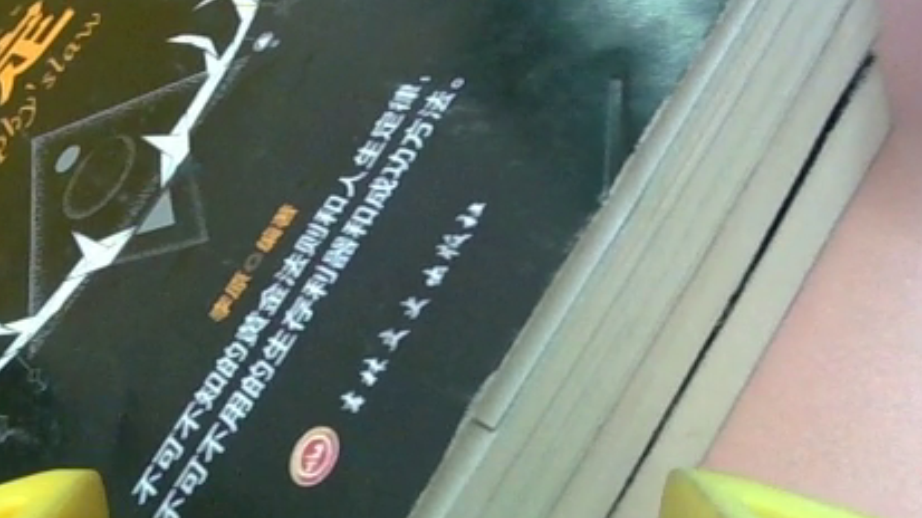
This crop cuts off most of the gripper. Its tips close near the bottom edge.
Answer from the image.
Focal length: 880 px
end effector aim correction toward the cover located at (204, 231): 2.5 cm to the left; 1.4 cm up
